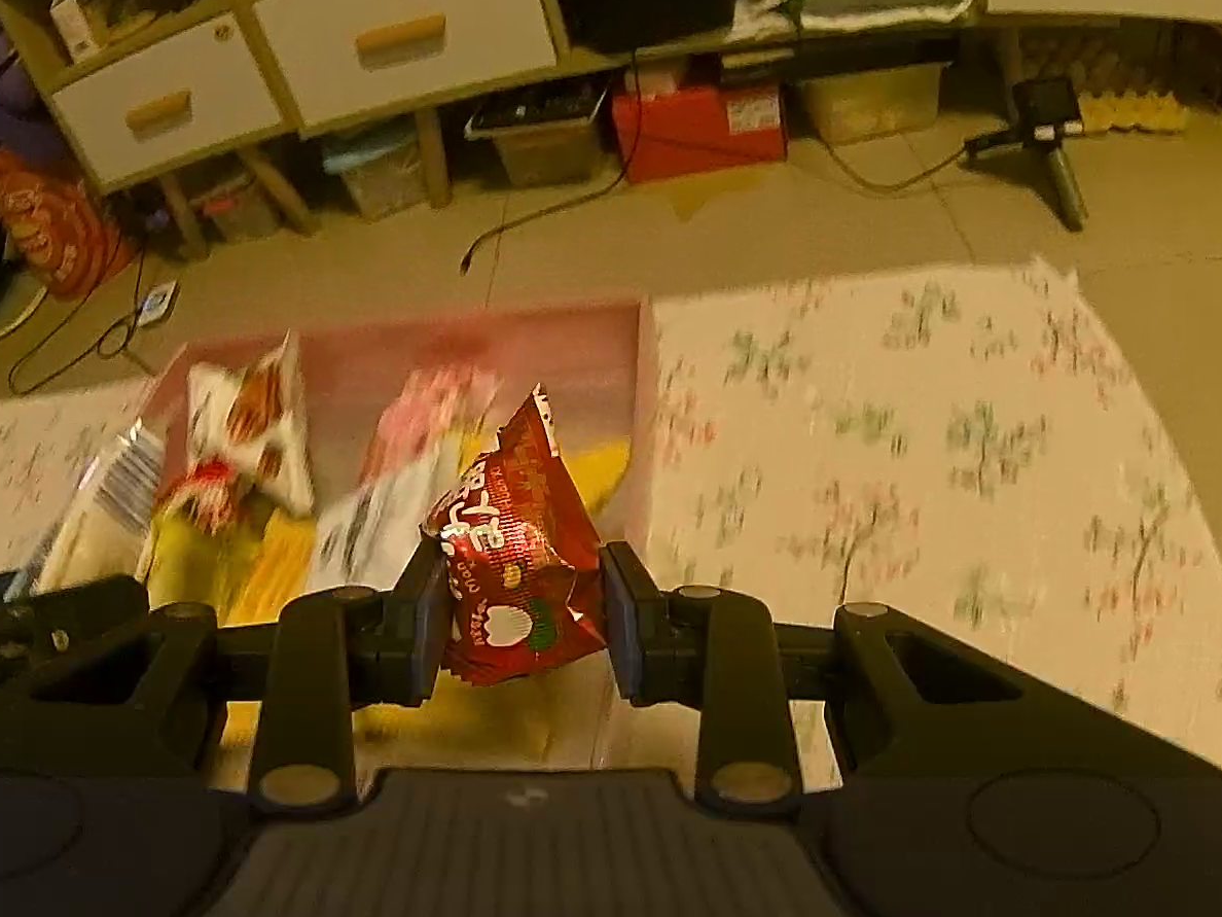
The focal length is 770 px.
For a 4.6 centimetres opening, is the red snack packet narrow enough?
A: Yes B: No
A

How big is the red snack packet along its longest side?
A: 1.1 centimetres B: 3.0 centimetres C: 5.0 centimetres D: 1.8 centimetres
C

Work out how far the red snack packet is from the camera's viewpoint.
A: 13.5 centimetres B: 24.1 centimetres
A

